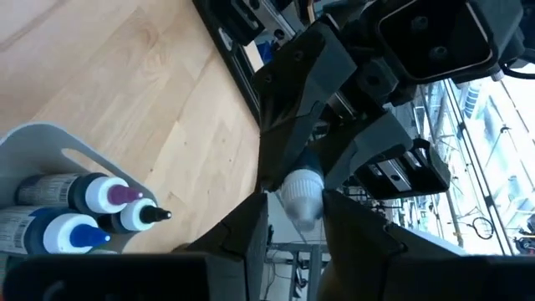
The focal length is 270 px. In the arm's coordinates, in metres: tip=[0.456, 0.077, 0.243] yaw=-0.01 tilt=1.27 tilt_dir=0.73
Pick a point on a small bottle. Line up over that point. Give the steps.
Small bottle: pixel (95, 193)
Where the gripper would land: (35, 215)
Gap right in the image ≈ 0.022 m
Gap up in the image ≈ 0.017 m
Image right, in the arm's axes = (cos(yaw), sin(yaw)) = (cos(-0.01), sin(-0.01)) = (1.000, -0.010)
Image up, in the arm's axes = (-sin(yaw), cos(yaw)) = (0.010, 1.000)
Move = gap right · image right + gap up · image up = 0.022 · (1.000, -0.010) + 0.017 · (0.010, 1.000) = (0.022, 0.017) m
New position = tip + move = (0.456, 0.077) + (0.022, 0.017) = (0.478, 0.094) m
Length of the move = √(0.022² + 0.017²) = 0.028 m
Lined up before the move (within 0.02 m)? 0.028 ≥ 0.02, so no
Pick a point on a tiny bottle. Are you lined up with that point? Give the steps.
Tiny bottle: pixel (142, 213)
Where the gripper would land: (35, 215)
Gap right in the image ≈ 0.062 m
Gap up in the image ≈ 0.007 m
Image right, in the arm's axes = (cos(yaw), sin(yaw)) = (cos(-0.01), sin(-0.01)) = (1.000, -0.010)
Image up, in the arm's axes = (-sin(yaw), cos(yaw)) = (0.010, 1.000)
Move = gap right · image right + gap up · image up = 0.062 · (1.000, -0.010) + 0.007 · (0.010, 1.000) = (0.062, 0.006) m
New position = tip + move = (0.456, 0.077) + (0.062, 0.006) = (0.518, 0.083) m
Length of the move = √(0.062² + 0.006²) = 0.062 m
Lined up (within 0.02 m)? 0.062 ≥ 0.02, so no
